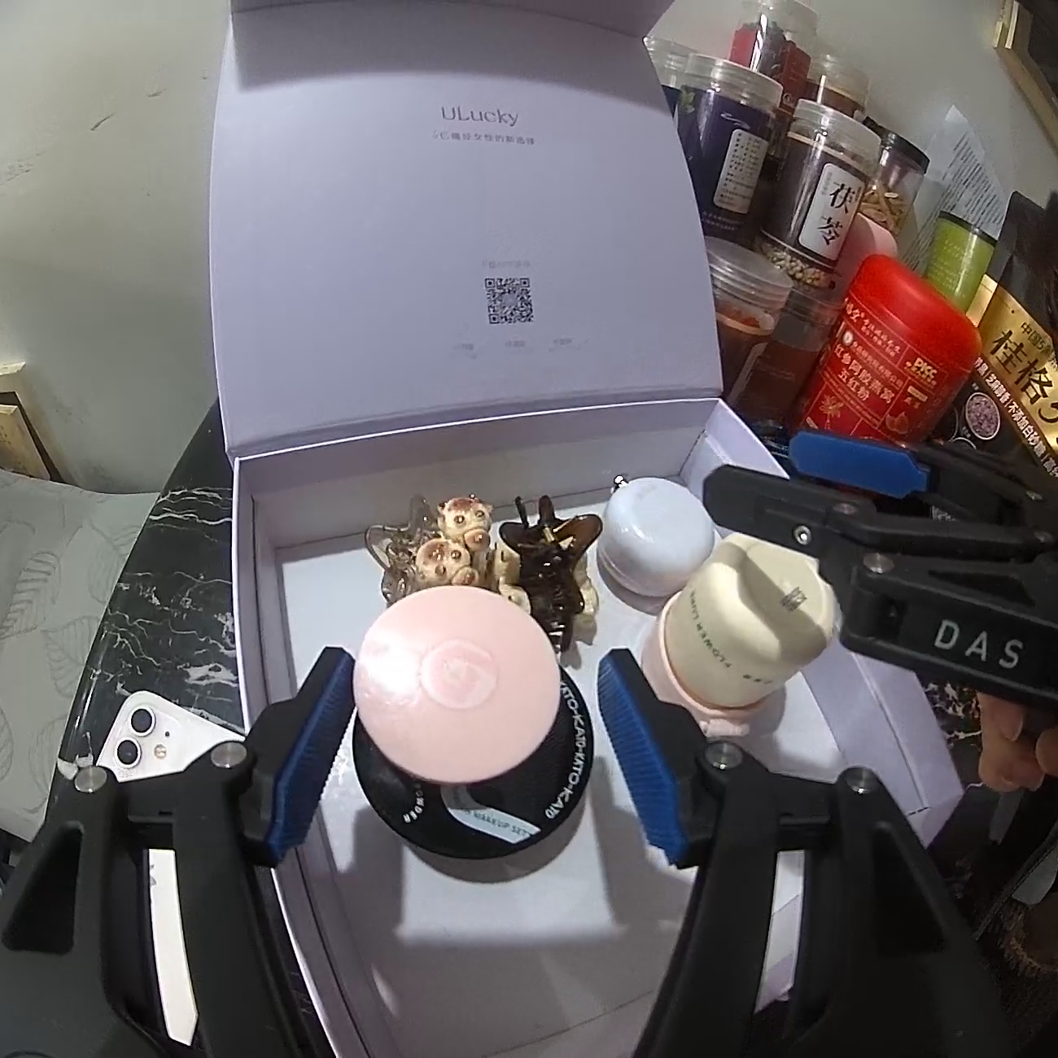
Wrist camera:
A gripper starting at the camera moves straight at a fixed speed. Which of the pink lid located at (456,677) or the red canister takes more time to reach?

the red canister

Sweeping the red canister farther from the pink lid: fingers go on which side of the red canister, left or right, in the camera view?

left

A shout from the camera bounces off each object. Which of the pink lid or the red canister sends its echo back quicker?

the pink lid

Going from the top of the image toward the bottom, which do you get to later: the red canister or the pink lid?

the pink lid

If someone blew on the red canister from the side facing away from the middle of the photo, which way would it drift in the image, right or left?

left

